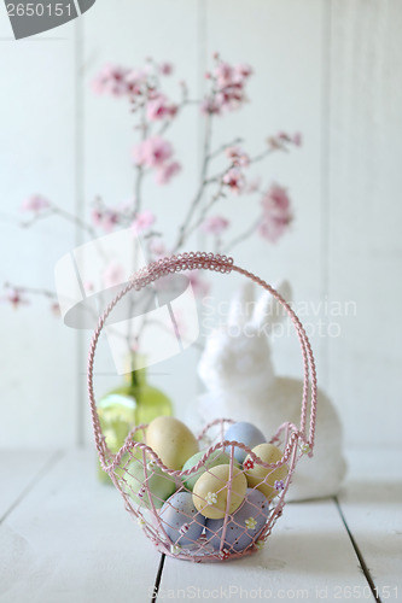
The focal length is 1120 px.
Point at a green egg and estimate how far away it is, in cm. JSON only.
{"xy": [208, 464], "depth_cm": 94.2}
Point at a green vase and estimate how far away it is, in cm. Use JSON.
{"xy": [129, 410], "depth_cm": 121.7}
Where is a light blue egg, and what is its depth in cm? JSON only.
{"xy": [240, 524], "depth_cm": 92.8}
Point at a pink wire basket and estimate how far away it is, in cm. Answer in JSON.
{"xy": [165, 481], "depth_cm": 94.7}
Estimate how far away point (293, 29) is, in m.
1.454
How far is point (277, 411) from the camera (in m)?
1.151
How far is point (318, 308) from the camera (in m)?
1.462
